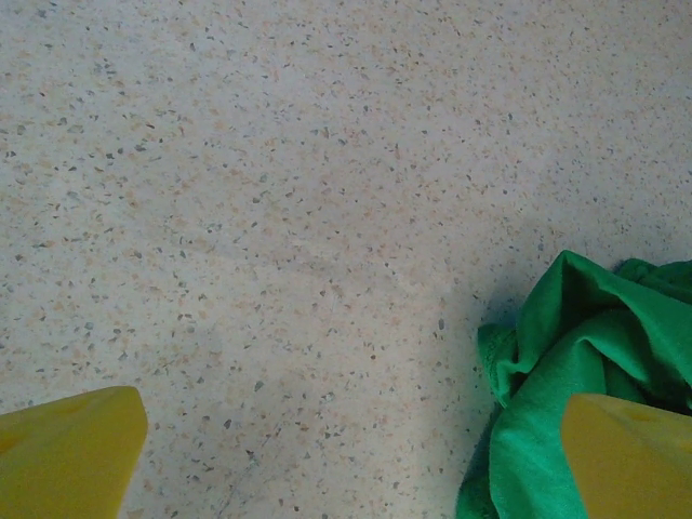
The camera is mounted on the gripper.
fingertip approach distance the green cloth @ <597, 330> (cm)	7.2
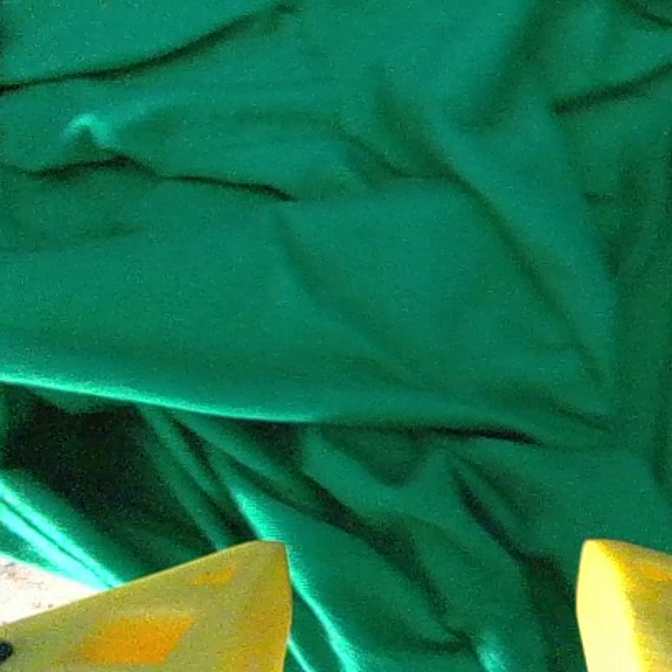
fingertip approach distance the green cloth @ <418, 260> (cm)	9.1
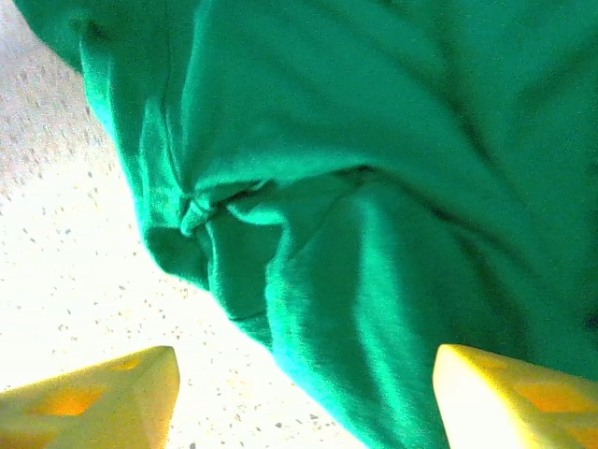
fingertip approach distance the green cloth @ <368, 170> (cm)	5.2
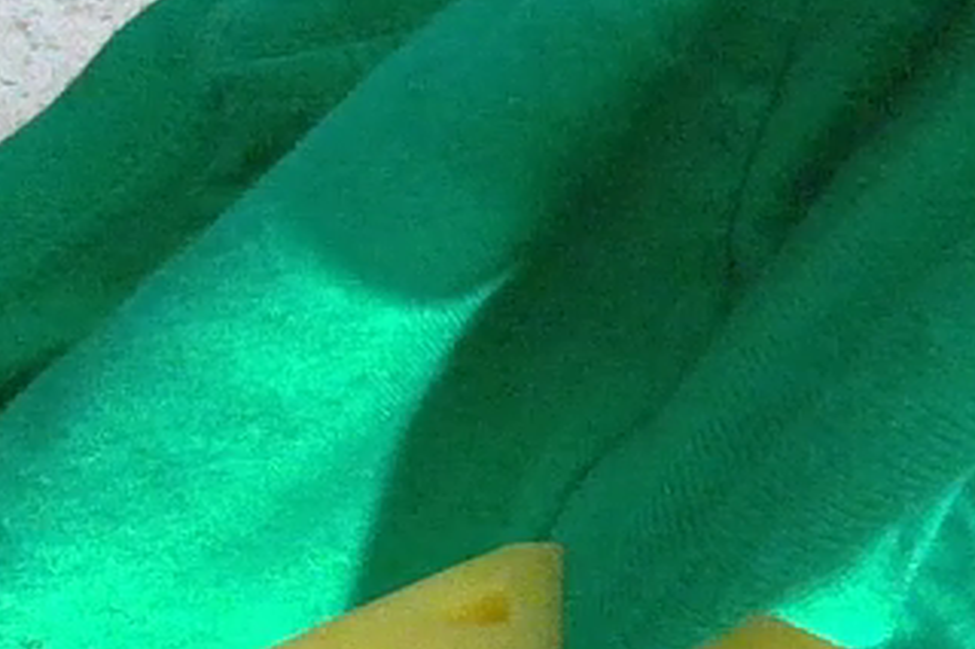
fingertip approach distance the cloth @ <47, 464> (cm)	2.5
